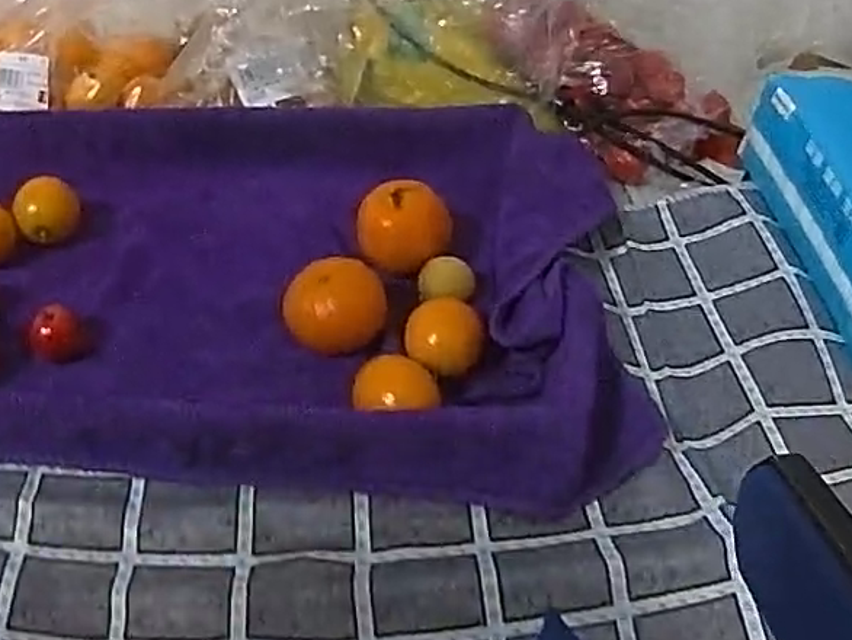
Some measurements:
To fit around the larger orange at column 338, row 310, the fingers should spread 43 mm.
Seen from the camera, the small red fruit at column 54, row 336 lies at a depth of 361 mm.
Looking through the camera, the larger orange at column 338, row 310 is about 358 mm away.
